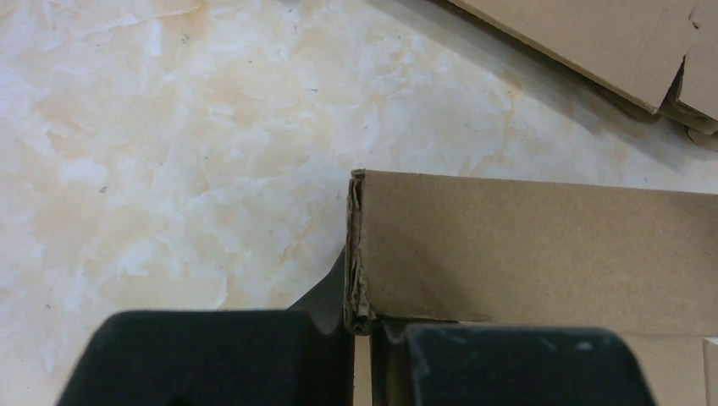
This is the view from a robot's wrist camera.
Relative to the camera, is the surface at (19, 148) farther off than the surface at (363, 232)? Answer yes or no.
Yes.
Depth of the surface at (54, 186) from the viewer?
19.6 cm.
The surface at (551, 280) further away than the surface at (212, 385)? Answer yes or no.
Yes.
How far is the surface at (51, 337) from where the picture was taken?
18.1 cm.
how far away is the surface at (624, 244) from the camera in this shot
7.2 cm.
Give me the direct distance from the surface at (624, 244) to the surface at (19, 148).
27.4 cm.
